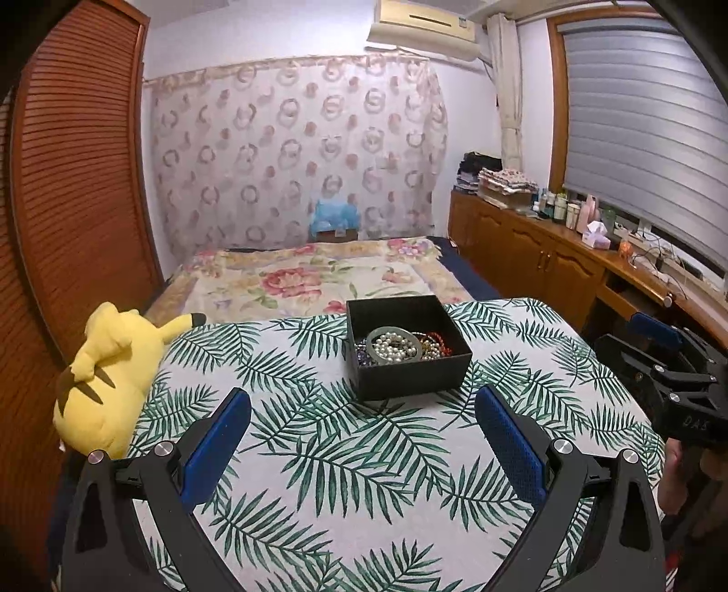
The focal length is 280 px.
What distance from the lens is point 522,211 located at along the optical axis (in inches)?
59.09

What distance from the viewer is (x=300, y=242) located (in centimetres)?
212.5

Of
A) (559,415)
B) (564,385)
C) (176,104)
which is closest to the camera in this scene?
(559,415)

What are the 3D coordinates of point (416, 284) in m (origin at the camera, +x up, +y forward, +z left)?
(0.105, 1.148, -0.216)

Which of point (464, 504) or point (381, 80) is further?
point (381, 80)

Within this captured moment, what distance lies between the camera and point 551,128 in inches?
52.10

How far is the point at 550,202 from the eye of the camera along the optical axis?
4.841 ft

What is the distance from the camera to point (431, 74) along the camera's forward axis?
61.79 inches

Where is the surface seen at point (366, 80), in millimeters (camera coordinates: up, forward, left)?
(1695, 1557, -19)

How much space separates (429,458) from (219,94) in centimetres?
232.5

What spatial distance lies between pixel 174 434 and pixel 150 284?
3.674ft

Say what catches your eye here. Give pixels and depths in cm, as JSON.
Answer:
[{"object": "leaf-print cloth", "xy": [318, 478], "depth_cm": 22.4}, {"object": "black box", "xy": [406, 346], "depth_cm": 35.5}]

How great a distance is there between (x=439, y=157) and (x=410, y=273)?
1.33 meters

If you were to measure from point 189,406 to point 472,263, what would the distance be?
2100mm

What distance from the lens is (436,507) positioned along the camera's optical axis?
0.20 m

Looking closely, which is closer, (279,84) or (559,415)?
(559,415)

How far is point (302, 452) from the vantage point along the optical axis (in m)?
0.25

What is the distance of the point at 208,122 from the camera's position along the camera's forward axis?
1464 mm
